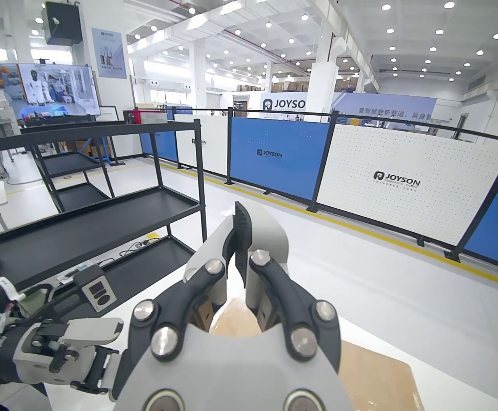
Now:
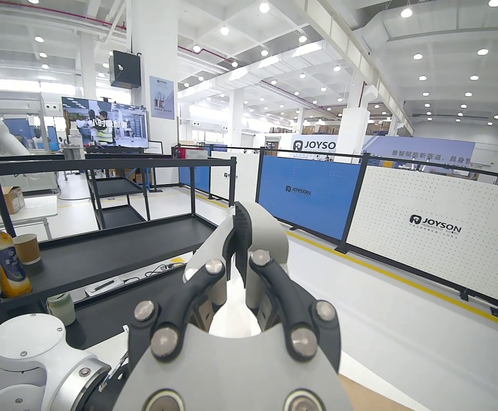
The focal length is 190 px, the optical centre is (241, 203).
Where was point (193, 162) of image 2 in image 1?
[153, 127]
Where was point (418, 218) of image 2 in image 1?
[382, 174]
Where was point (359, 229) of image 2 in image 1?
[328, 188]
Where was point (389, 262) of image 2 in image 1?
[355, 217]
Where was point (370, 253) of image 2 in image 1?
[338, 211]
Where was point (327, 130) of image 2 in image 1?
[296, 87]
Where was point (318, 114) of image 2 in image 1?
[287, 69]
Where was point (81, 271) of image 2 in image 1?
[45, 262]
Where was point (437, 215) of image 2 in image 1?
[398, 171]
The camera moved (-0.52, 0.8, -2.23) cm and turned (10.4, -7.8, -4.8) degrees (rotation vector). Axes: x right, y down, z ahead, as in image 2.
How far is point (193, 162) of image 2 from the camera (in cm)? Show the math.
In image 1: (153, 127)
Lens distortion: small
Corrected for the turn = (153, 127) rotated by (-10.4, 7.8, 4.8) degrees = (191, 162)
Shift in x = 191 - 193 = -2 px, too small to triangulate
Estimated depth ≈ 67.1 cm
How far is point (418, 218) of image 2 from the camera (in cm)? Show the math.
In image 1: (382, 174)
Lens distortion: too large to triangulate
Estimated depth ≈ 168.6 cm
